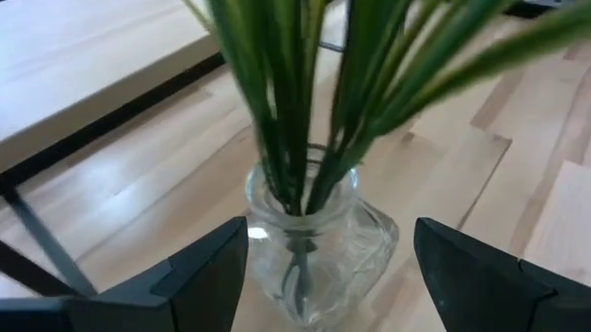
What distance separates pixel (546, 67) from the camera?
0.386 metres
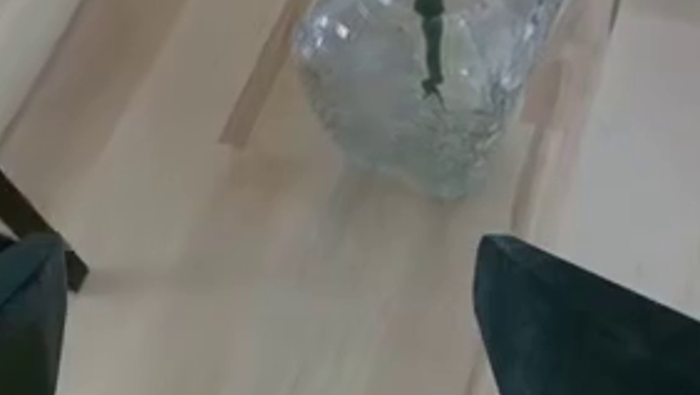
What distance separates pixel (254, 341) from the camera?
0.291 metres
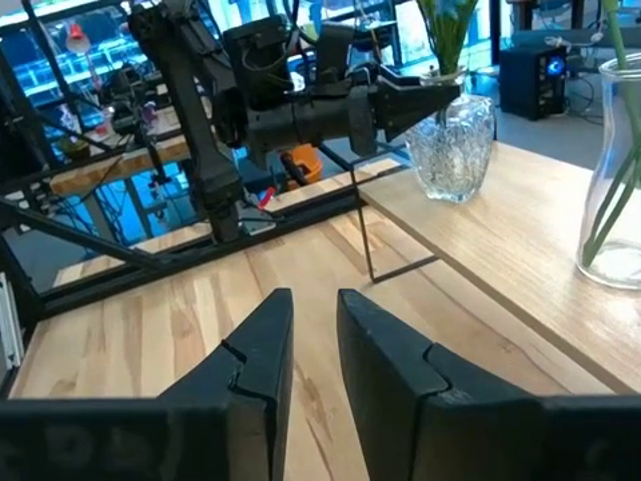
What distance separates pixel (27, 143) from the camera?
2.117 metres
